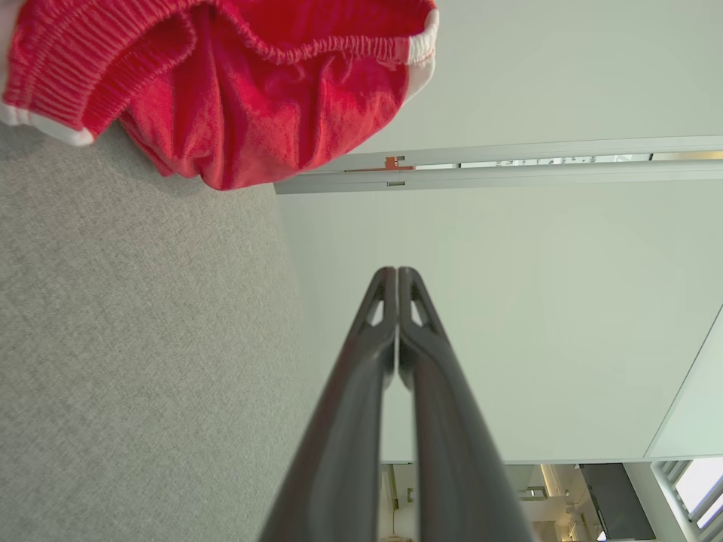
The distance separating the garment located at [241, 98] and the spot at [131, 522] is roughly 218 millimeters.
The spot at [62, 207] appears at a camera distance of 155 millimeters.
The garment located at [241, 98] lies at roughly 174 millimeters from the camera.
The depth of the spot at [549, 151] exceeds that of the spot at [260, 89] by 458 millimeters.
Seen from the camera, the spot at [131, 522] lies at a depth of 190 millimeters.
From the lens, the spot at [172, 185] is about 219 millimeters away.
